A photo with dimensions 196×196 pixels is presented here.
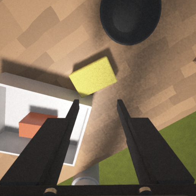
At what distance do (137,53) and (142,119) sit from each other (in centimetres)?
22.1

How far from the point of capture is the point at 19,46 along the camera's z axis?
10.71 inches

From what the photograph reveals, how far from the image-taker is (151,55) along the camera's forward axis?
11.04 inches

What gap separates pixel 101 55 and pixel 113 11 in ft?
0.285

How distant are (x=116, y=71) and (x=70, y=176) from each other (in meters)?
0.366

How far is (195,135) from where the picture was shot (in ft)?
3.722

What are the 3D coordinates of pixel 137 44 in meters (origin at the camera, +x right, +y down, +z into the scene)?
(0.087, -0.117, 0.272)

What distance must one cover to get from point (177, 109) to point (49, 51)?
0.348m

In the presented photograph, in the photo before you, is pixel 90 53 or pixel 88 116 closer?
pixel 88 116

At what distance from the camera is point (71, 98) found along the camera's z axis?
0.855 feet

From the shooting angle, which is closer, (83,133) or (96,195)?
(96,195)

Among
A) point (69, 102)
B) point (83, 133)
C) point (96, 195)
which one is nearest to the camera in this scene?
point (96, 195)

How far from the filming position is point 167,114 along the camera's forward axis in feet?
1.097

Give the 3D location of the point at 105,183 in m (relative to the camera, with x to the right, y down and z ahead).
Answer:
(0.082, 0.918, 1.342)

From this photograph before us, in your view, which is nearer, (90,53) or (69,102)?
(69,102)

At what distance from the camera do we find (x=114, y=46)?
27.4 centimetres

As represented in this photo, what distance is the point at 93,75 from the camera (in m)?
0.257

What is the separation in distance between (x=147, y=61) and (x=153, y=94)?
8.7 centimetres

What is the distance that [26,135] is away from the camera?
287 mm

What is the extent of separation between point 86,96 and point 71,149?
0.529ft

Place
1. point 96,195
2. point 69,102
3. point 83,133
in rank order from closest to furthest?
point 96,195 → point 69,102 → point 83,133

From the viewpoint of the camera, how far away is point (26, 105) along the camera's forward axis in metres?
0.318

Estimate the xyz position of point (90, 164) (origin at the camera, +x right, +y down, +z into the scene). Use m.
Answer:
(-0.025, 0.210, 0.394)
